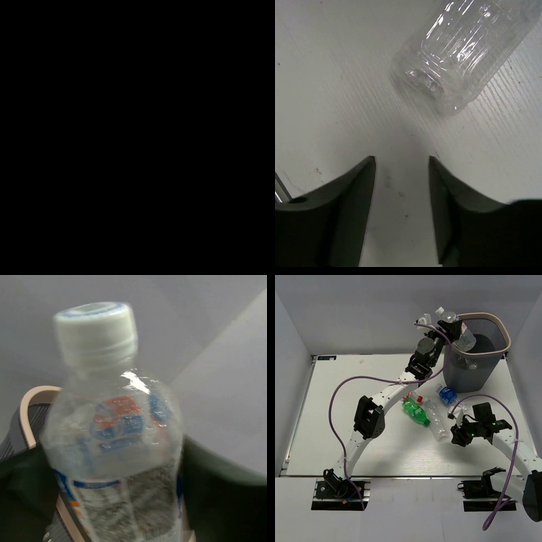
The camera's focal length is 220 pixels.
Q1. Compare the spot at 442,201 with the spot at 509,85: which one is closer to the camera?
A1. I'd say the spot at 442,201.

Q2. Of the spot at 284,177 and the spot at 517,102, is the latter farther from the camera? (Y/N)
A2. N.

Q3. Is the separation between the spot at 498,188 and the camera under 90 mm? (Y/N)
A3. N.

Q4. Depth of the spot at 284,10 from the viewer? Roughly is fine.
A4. Estimated at 199 mm.

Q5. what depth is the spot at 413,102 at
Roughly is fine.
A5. I'd estimate 194 mm.

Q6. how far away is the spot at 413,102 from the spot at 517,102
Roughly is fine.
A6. I get 88 mm.

